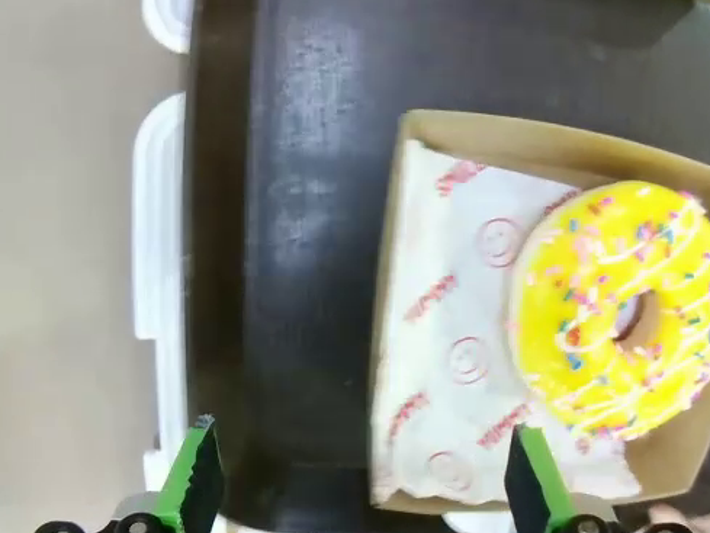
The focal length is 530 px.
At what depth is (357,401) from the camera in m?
0.210

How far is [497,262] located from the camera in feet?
0.567

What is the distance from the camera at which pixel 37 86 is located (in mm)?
349

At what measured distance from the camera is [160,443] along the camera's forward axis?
38.9 centimetres

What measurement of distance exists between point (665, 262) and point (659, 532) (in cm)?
10.4

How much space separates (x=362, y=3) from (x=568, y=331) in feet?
0.454

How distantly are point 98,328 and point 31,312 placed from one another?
0.065 m

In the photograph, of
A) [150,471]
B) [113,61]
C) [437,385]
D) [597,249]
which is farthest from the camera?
[150,471]

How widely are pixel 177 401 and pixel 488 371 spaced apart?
291mm

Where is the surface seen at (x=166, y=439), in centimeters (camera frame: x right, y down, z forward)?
(-15.2, 13.8, 39.0)

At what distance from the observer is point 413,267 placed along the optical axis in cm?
17.1

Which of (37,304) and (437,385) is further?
(37,304)

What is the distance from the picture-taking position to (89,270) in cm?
37.9

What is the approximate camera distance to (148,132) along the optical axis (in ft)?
1.107

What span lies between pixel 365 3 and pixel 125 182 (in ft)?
0.846

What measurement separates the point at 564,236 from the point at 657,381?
2.65 inches

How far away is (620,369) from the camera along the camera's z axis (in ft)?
0.537

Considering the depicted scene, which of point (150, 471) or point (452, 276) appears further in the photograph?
point (150, 471)

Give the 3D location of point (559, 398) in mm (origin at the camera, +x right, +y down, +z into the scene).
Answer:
(69, 43, 164)

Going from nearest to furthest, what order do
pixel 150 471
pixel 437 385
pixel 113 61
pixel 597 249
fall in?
pixel 597 249 < pixel 437 385 < pixel 113 61 < pixel 150 471

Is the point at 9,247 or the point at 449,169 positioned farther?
the point at 9,247

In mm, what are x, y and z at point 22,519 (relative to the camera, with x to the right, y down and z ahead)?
(-340, 252, 417)

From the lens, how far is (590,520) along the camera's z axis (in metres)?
0.088
